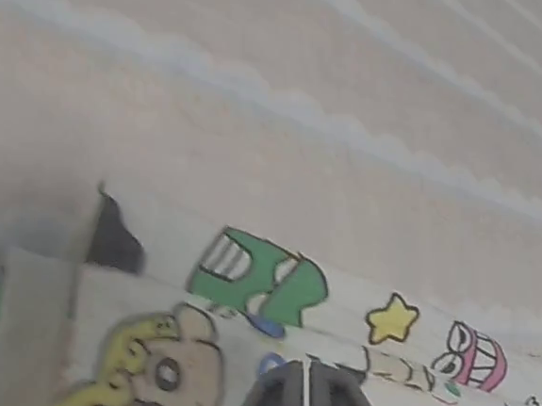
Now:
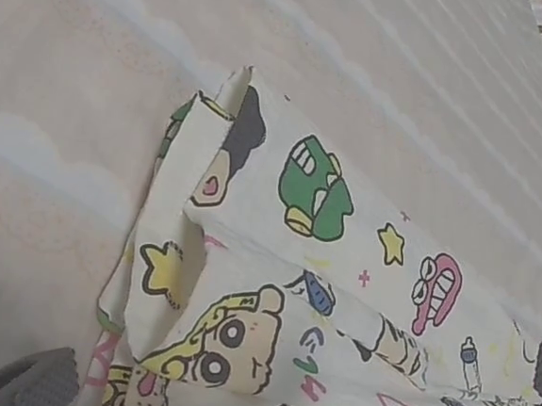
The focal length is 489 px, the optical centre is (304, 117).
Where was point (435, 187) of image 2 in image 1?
[443, 224]
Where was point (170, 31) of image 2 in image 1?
out of view
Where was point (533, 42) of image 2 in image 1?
out of view
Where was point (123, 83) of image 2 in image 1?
out of view
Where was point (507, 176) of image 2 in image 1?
out of view
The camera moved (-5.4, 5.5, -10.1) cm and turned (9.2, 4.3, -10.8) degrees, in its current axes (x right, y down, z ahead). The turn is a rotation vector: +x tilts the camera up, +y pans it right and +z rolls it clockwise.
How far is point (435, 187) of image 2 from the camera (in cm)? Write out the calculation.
In image 1: (443, 224)
Lens distortion: small
Corrected for the turn = (443, 224) rotated by (-9.2, -4.3, 10.8) degrees = (380, 329)
Parallax in y = 329 - 187 = 142 px
Pixels from centre = 329 - 117 = 212 px
Depth = (focal length · move down - pixels from centre · move ahead) / parallax = (489 · 5.5 - 212 · (-10.1)) / 142 = (2689.5 - (-2141.2)) / 142 = 4830.7 / 142 = 34.0 cm
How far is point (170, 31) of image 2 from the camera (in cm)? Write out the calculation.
In image 1: out of view, so can't triangulate
Depth by eye ≈ 20.5 cm
